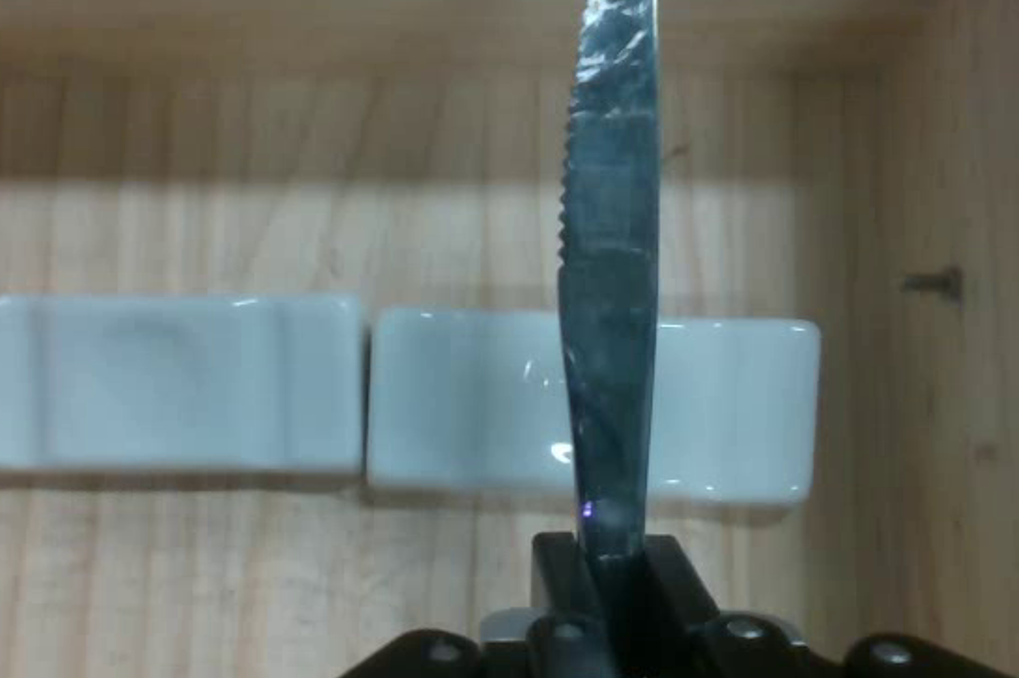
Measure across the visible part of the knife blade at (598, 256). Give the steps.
True size: about 1.4 cm
Opposite edges: (562, 256), (659, 258)
Size in pixels = sqrt((659 - 562)^2 + (258 - 256)^2) = 97 px
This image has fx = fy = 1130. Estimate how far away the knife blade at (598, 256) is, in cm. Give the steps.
Depth = focal length * true size / size in pixels = 1130 * 1.4 / 97 = 16.3 cm
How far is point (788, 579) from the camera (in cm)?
28.8
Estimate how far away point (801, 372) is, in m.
0.279
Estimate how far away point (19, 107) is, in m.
0.321
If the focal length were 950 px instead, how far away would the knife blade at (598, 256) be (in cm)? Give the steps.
Depth = focal length * true size / size in pixels = 950 * 1.4 / 97 = 13.7 cm
